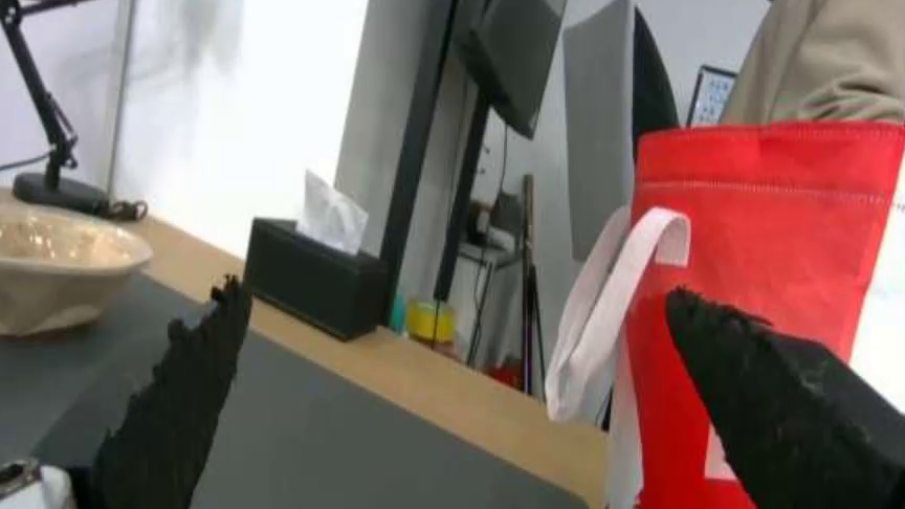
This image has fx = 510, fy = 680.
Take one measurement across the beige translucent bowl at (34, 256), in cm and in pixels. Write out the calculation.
Physical size: about 12.9 cm
Edge pixels: (34, 206), (34, 333)
Size in the image = 333 - 206 = 127 px
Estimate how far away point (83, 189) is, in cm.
101.2
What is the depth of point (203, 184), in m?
1.055
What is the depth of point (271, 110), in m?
0.987
